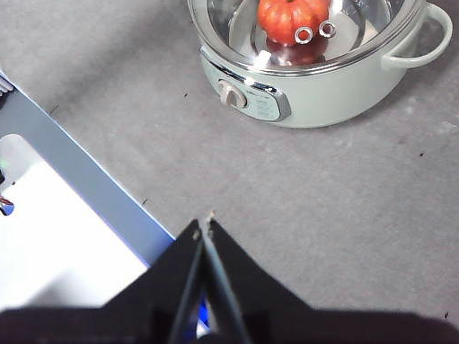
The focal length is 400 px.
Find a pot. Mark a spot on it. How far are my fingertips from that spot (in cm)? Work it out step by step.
Where the fingertips would meet: pixel (203, 229), depth: about 13.4 cm
Pot: pixel (331, 85), depth: about 38.9 cm
Forward = object depth - fingertip depth = 38.9 - 13.4 = 25.5 cm
Right of the fingertips: about 12.3 cm
Down from the fingertips: about -8.9 cm
Total distance = sqrt(forward^2 + right^2 + down^2) = sqrt(25.5^2 + 12.3^2 + (-8.9)^2) = 29.7 cm
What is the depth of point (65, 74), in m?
0.634
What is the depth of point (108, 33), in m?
0.644
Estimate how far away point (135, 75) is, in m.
0.598
